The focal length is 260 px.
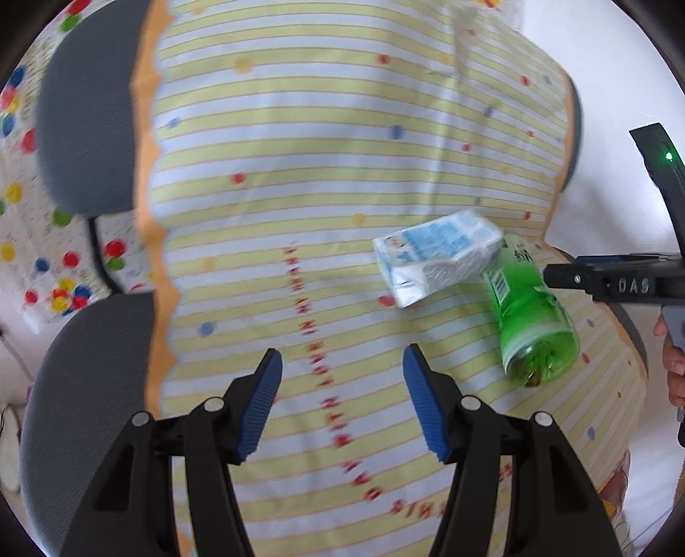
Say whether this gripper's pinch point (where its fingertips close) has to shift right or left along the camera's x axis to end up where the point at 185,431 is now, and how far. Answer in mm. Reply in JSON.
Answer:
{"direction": "left", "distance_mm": 45}

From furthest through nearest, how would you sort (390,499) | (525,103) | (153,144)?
1. (525,103)
2. (153,144)
3. (390,499)

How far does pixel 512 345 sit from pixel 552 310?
0.044 metres

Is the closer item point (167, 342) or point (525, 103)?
point (167, 342)

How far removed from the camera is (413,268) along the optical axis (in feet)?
0.645

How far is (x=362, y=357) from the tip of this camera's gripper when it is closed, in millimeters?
64

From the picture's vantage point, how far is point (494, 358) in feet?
0.637

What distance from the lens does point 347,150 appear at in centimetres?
20.3

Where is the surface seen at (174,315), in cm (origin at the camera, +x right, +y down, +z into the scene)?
(-15.9, 2.5, 21.0)

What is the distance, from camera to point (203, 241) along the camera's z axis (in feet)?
0.700

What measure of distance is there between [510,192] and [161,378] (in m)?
0.464

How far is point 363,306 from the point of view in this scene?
22.8 cm

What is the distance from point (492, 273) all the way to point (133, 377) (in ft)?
1.066

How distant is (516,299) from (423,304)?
0.088 m

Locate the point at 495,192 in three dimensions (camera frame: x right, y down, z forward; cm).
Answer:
(20.9, -13.2, 29.9)

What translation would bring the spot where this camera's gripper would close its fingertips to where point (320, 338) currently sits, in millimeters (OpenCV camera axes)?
(-17, 4, 74)

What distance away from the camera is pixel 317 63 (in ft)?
0.492

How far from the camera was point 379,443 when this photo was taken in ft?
0.478

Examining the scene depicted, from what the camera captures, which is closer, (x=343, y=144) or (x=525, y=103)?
(x=343, y=144)

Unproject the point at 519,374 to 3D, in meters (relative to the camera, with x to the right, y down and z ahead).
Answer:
(0.140, 0.067, 0.166)

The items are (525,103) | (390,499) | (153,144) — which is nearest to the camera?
(390,499)

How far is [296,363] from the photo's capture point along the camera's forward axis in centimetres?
18.8

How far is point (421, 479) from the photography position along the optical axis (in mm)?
126

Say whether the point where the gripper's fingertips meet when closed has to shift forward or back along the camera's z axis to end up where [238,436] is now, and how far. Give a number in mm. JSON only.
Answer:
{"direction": "back", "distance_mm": 67}

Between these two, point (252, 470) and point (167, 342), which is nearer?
point (252, 470)

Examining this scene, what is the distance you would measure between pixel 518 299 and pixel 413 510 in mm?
170

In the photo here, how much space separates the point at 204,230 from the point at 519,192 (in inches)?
16.19
